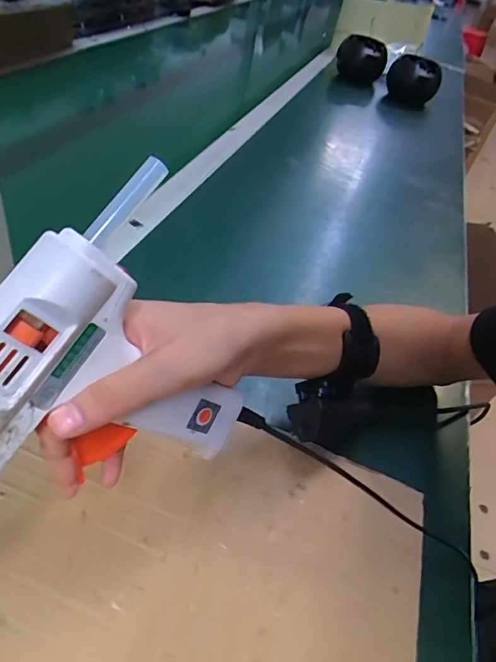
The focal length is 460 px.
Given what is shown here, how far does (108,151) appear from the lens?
1.25 m

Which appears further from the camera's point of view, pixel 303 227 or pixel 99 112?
pixel 99 112

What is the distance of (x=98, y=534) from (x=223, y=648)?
0.339 feet

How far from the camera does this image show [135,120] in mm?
1299

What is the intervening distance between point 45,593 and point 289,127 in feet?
2.92

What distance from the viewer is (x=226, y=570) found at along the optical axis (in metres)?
0.30

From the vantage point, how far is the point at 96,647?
0.26m

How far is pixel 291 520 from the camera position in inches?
12.94

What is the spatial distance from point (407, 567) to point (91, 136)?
4.014 feet

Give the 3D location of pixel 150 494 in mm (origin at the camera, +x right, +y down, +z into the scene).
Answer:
(-70, 116, 326)

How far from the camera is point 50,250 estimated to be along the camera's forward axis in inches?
7.56

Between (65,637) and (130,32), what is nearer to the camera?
(65,637)

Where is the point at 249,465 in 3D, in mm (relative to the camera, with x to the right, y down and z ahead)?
(1, 104, 355)

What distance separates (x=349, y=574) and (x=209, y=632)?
0.337 feet

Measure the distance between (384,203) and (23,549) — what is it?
686 millimetres

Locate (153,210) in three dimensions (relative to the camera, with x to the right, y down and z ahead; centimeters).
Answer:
(-12.1, -15.4, 58.3)

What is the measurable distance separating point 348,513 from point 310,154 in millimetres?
643

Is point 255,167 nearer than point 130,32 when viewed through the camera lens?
Yes

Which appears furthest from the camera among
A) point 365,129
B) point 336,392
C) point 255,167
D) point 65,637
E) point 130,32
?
point 130,32

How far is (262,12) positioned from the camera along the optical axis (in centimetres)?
199.7

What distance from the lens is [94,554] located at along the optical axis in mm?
289

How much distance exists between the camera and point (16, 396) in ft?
0.64

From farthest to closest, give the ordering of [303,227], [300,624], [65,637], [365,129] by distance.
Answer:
[365,129] → [303,227] → [300,624] → [65,637]
